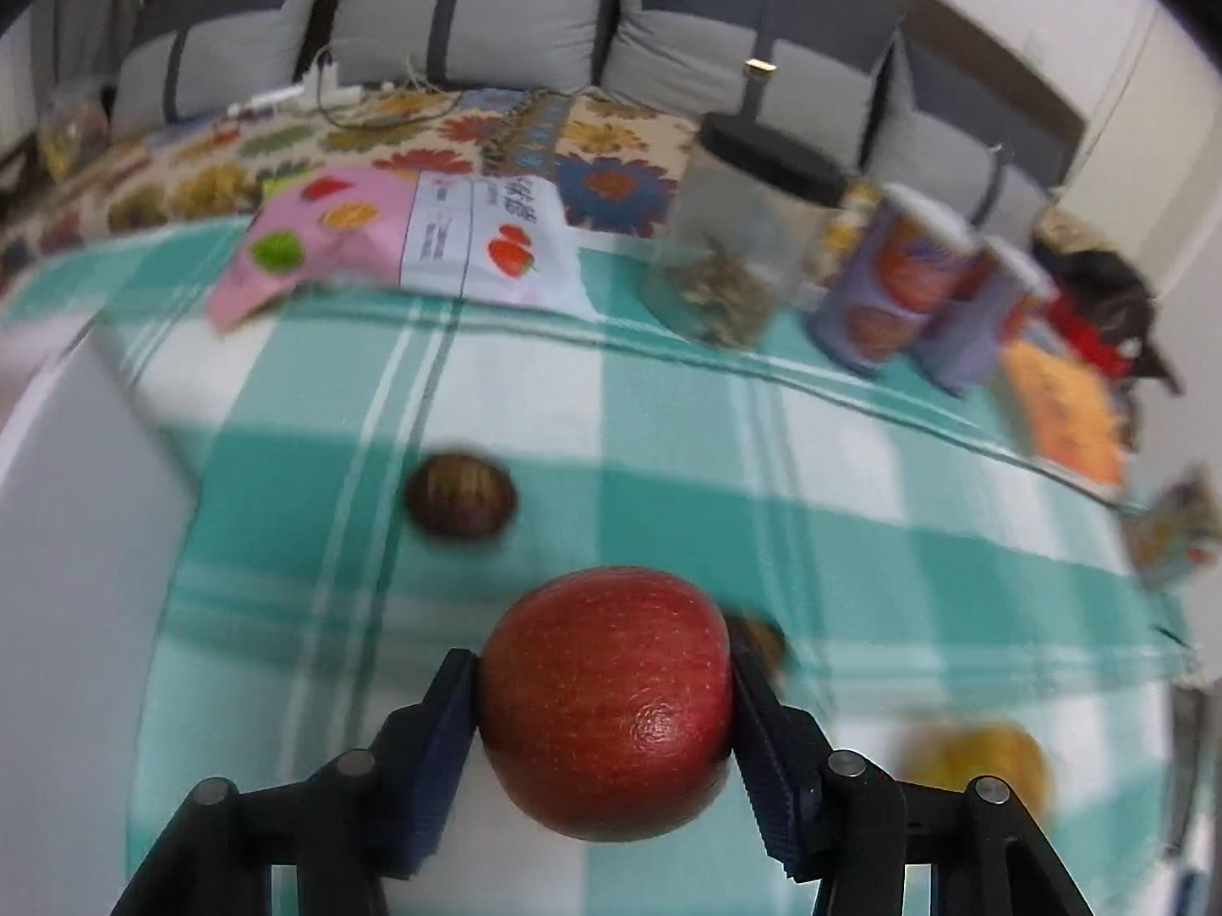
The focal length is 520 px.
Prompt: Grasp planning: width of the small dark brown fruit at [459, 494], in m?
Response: Just about 0.043 m.

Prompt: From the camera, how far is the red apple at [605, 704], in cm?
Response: It's 8.8 cm away.

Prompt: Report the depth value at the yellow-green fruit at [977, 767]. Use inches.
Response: About 5.5 in from the camera.

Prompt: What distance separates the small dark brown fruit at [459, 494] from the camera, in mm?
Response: Somewhere near 178 mm.

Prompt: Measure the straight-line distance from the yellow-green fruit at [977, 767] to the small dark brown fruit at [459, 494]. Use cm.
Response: My estimate is 21.6 cm.

